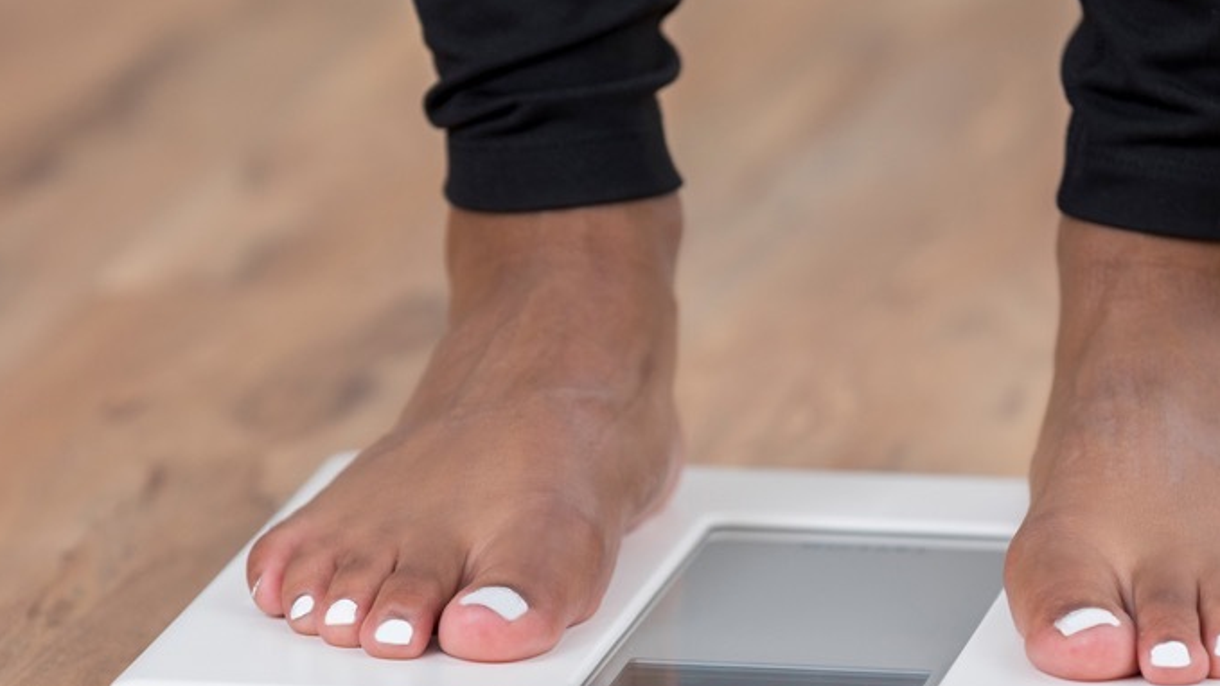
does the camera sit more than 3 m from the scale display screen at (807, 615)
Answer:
no
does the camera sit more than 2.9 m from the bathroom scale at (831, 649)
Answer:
no
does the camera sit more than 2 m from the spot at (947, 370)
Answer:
no
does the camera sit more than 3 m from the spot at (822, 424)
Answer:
no
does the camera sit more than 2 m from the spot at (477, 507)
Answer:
no
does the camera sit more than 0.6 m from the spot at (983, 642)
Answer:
yes
